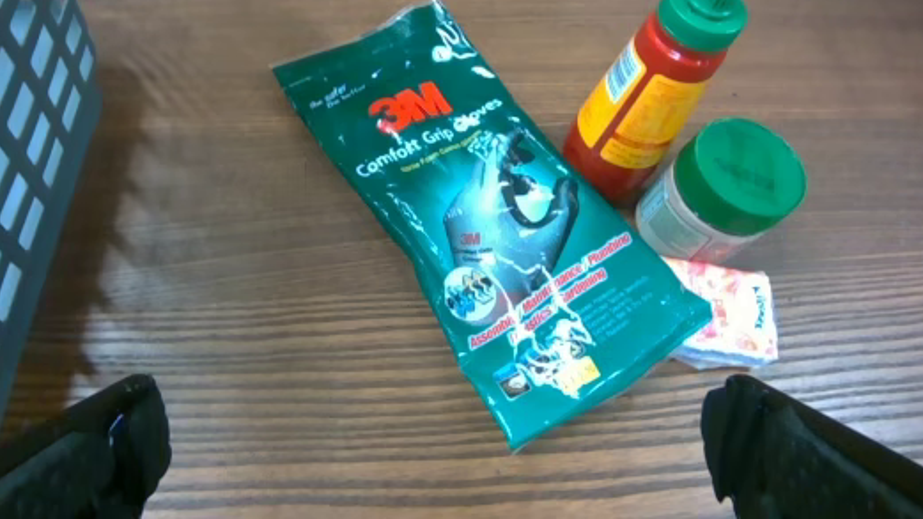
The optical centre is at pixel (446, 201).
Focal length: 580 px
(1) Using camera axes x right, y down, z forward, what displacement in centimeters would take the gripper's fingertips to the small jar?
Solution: 15.3, -4.0, 21.1
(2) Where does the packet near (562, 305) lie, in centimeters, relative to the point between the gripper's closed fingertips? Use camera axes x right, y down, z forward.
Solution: 6.7, 2.4, 22.6
